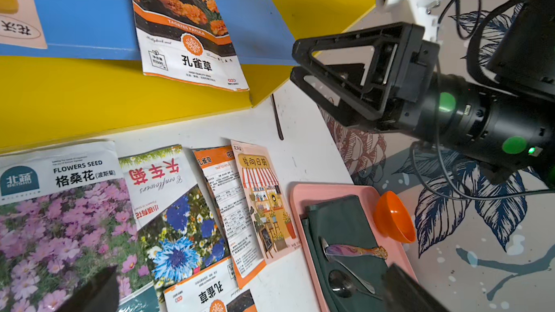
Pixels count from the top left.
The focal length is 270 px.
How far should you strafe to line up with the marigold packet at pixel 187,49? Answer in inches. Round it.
2 left
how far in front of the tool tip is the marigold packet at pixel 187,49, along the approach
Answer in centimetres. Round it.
19
